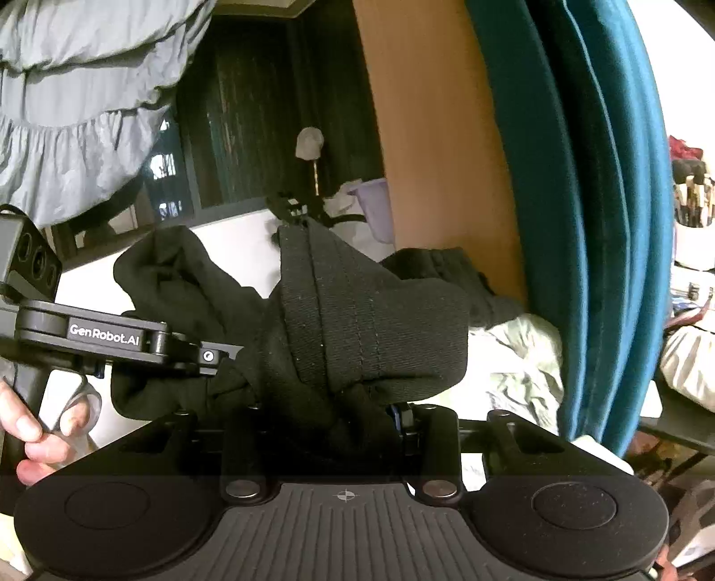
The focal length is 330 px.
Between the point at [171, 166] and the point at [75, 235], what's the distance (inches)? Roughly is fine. about 22 inches
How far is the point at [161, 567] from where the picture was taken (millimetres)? about 32 millimetres
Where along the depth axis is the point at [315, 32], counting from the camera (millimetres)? about 1280 millimetres
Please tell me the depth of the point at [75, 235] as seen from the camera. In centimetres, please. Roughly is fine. about 113 centimetres
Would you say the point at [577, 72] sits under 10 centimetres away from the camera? no
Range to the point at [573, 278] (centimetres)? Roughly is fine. about 25 centimetres
